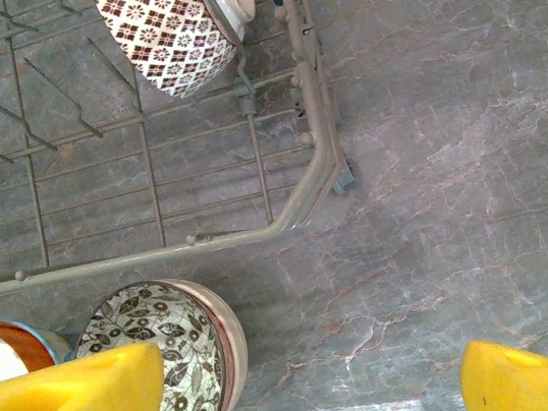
Query: Should a person facing the camera turn right to look at the multicolour patterned bowl located at 189,353?
A) yes
B) no
Result: A) yes
Query: If the centre marker had to be moved to sit on the multicolour patterned bowl located at 189,353, should the marker go right or left?
A) left
B) right
Result: A) left
